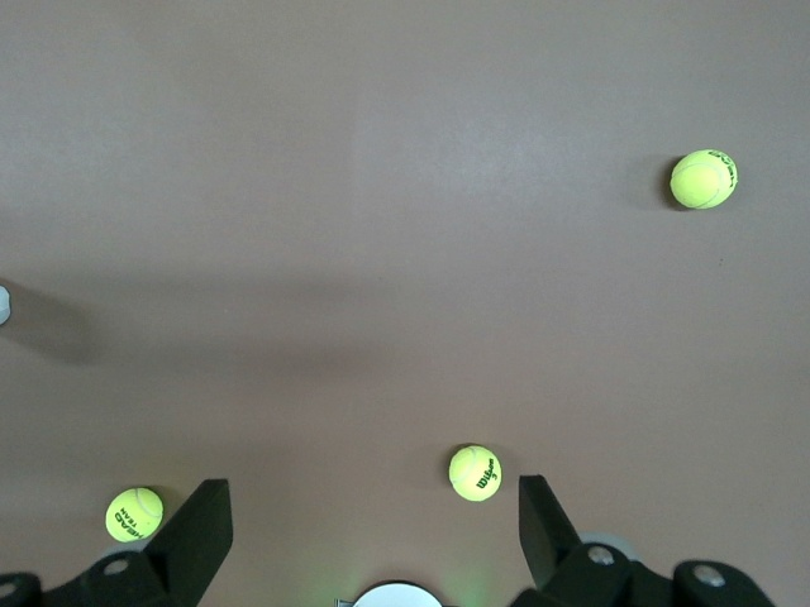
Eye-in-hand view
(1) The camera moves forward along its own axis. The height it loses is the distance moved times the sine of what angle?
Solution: Approximately 79 deg.
